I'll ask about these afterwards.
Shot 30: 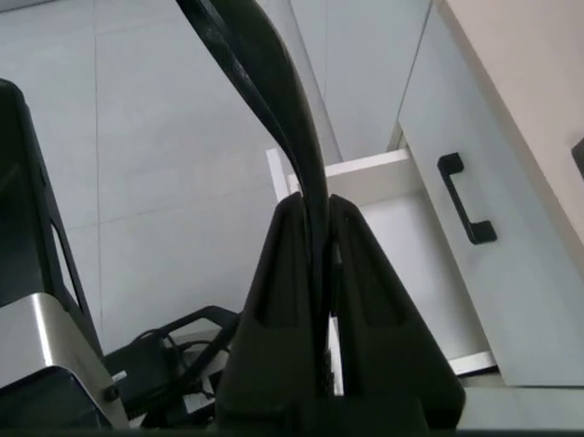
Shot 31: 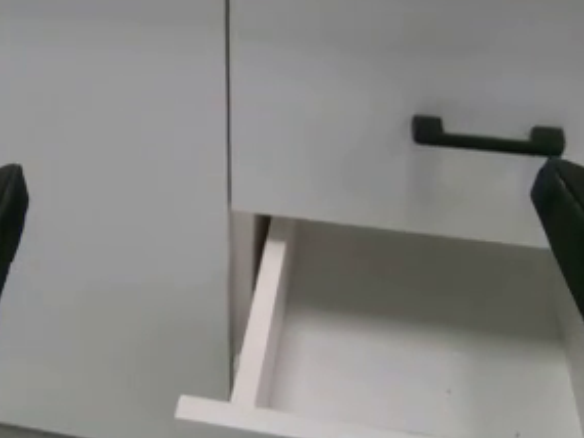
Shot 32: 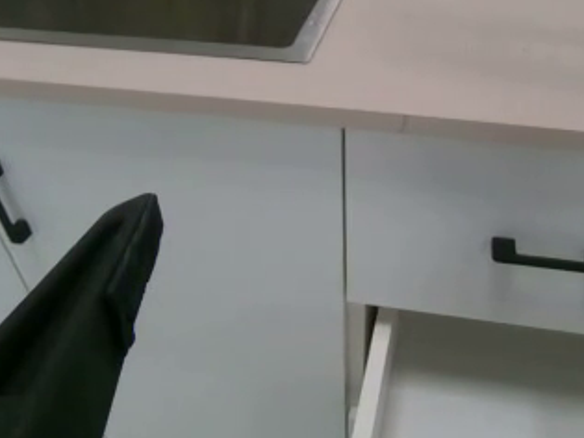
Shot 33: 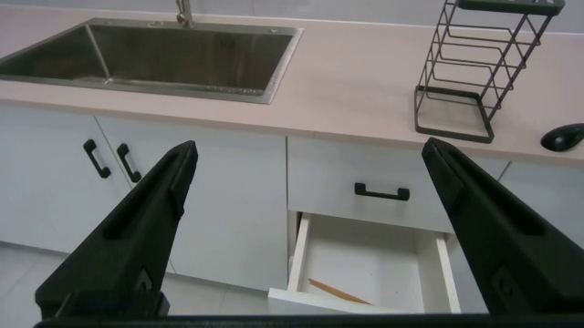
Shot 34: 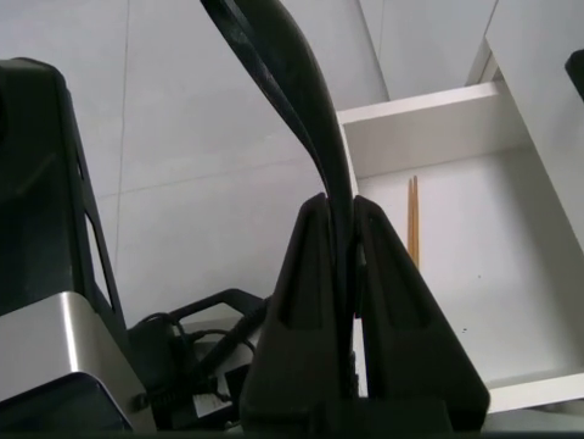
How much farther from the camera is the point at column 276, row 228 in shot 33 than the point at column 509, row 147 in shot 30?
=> 38.9 centimeters
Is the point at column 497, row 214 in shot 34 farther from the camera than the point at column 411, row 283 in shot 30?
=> no
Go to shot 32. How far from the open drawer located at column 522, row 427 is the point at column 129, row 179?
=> around 50.6 centimeters
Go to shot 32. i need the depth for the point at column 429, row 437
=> around 67.1 centimeters
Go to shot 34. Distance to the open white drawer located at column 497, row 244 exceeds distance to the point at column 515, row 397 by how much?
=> around 17.4 centimeters
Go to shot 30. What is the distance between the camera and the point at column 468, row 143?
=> around 38.0 centimeters
